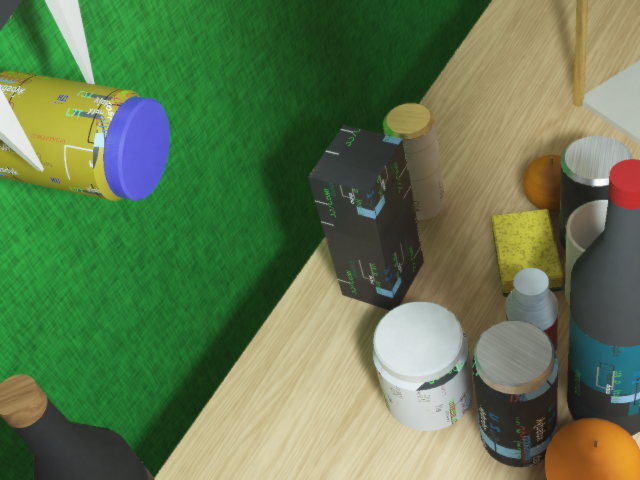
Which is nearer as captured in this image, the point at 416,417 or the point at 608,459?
the point at 608,459

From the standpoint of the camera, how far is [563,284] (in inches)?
36.21

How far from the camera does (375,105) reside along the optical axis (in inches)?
61.11

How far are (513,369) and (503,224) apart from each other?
274mm

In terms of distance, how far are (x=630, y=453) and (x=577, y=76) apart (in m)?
0.482

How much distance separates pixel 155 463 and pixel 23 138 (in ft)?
2.560

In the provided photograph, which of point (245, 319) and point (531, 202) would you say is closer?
point (531, 202)

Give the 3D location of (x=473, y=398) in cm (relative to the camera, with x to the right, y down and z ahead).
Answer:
(14.5, 15.0, 85.7)

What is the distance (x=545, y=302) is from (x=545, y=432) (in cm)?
11.3

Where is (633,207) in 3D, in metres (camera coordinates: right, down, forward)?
(0.210, -0.022, 0.605)

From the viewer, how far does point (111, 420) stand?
1175 mm

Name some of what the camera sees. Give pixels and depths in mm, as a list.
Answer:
- jar (423,365): 775 mm
- sponge (526,247): 927 mm

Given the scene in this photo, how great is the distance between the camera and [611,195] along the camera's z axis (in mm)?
611

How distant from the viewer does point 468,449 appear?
32.47 inches

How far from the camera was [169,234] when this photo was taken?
116.4cm

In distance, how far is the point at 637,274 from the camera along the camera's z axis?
648 mm

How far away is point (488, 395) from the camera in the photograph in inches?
28.48

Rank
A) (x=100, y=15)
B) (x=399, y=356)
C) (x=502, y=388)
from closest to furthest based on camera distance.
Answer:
1. (x=502, y=388)
2. (x=399, y=356)
3. (x=100, y=15)
